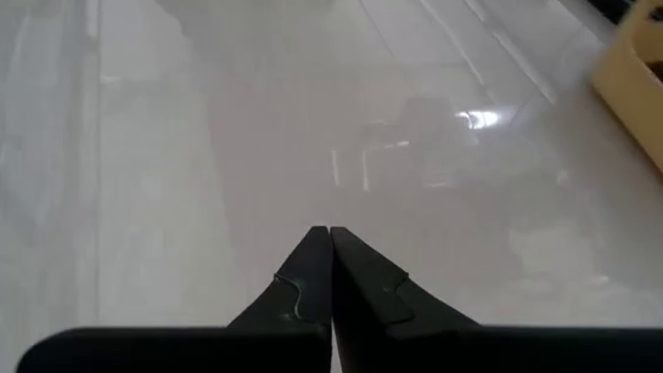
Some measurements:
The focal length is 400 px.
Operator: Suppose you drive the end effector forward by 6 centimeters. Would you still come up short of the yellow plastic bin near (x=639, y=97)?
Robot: yes
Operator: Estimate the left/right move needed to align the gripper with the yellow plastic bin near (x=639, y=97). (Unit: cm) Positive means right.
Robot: +20.0
